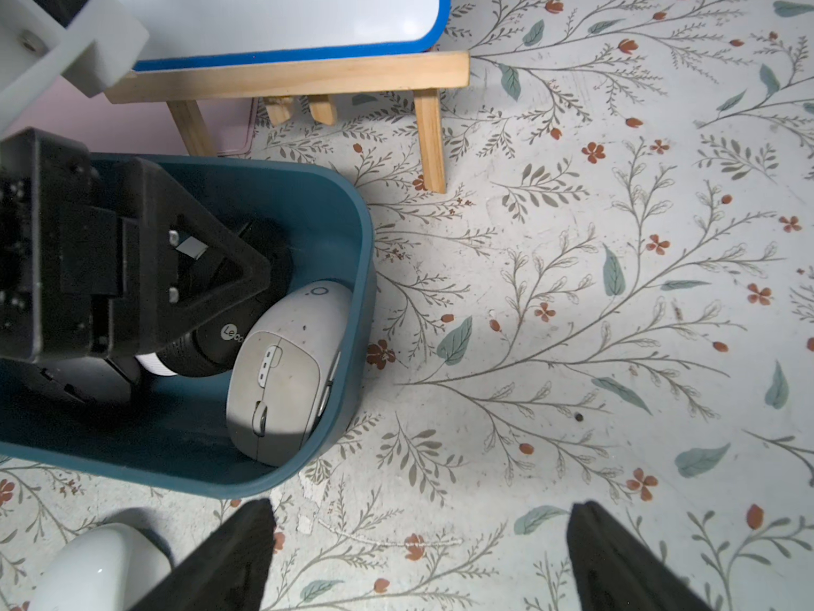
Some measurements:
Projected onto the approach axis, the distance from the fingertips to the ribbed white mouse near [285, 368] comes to 98 millimeters.
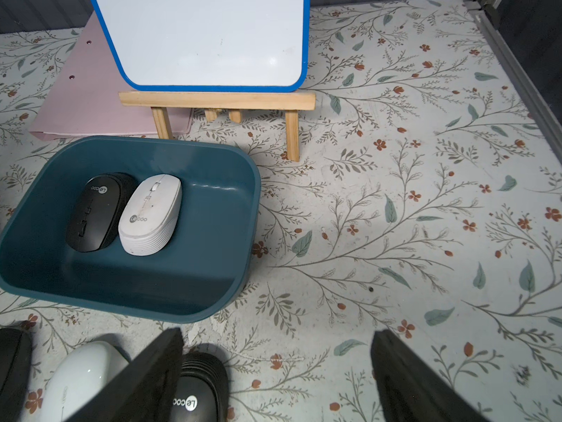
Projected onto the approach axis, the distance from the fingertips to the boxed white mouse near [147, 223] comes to 160 millimeters.
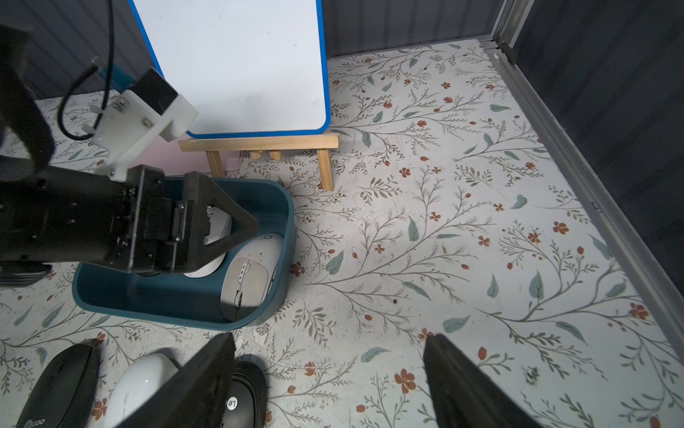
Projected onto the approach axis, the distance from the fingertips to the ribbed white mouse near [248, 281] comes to 144 millimeters.
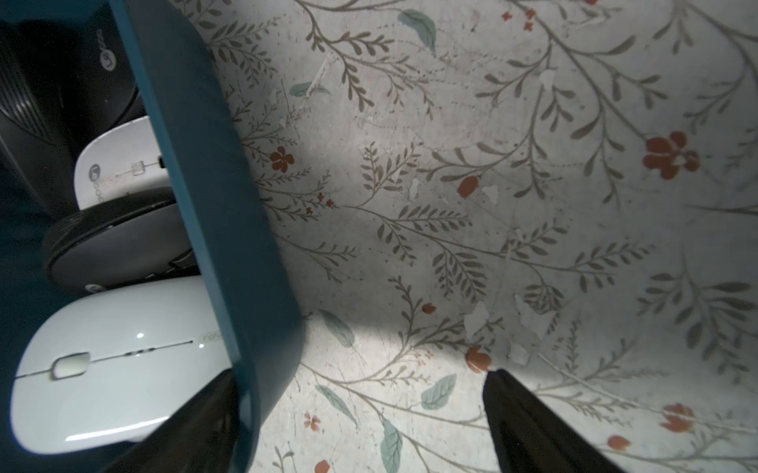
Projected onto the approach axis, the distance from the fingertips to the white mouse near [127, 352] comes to 17 millimeters.
